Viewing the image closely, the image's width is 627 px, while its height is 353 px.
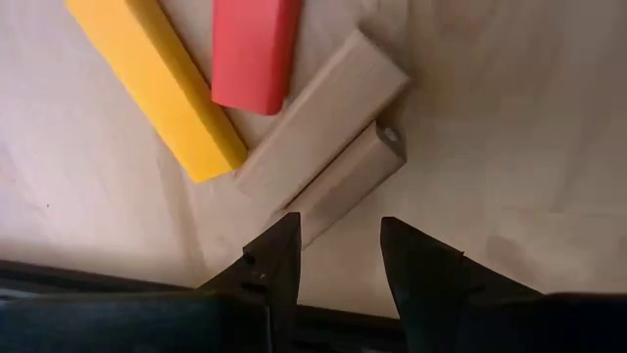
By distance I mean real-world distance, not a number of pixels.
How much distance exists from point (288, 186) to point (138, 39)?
74 mm

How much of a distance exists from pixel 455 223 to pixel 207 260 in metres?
0.131

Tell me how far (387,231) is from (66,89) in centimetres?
14.6

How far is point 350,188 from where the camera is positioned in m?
0.122

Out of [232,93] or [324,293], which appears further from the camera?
[324,293]

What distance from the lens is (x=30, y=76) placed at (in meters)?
0.135

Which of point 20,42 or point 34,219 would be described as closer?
point 20,42

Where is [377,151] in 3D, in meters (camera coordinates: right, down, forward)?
(0.022, -0.010, 0.112)

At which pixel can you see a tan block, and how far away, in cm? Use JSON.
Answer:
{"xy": [345, 180], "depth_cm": 12.0}

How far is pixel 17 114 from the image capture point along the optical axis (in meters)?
0.147

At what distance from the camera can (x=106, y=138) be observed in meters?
0.145

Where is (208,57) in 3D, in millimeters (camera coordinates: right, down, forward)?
(-40, -46, 118)

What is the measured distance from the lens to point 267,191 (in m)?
0.133

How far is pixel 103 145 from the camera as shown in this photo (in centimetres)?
14.8

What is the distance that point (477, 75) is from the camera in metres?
0.105

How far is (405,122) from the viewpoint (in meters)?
0.118

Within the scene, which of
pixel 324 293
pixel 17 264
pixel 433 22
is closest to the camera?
pixel 433 22

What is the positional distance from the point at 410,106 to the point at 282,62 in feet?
0.157
